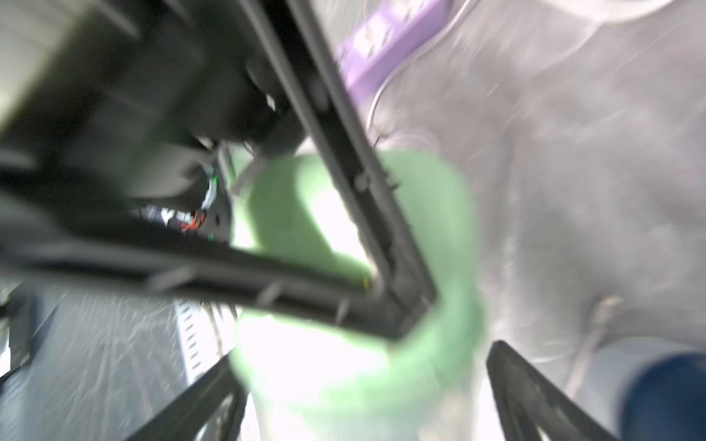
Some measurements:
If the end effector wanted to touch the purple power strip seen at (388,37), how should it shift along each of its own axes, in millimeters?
right: 22; up: 127; forward: 248

